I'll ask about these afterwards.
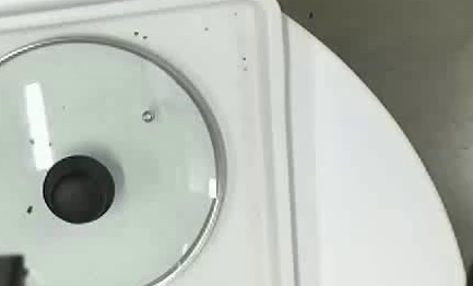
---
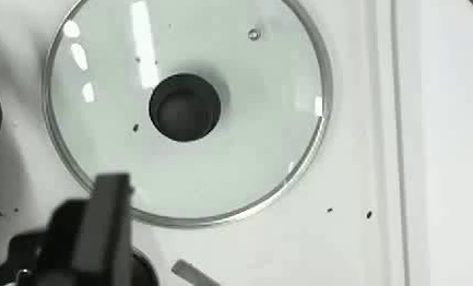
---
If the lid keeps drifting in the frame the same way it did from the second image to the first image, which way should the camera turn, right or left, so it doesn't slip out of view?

left

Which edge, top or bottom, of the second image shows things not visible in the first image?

bottom

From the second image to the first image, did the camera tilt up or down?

up

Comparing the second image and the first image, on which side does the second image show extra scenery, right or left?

left

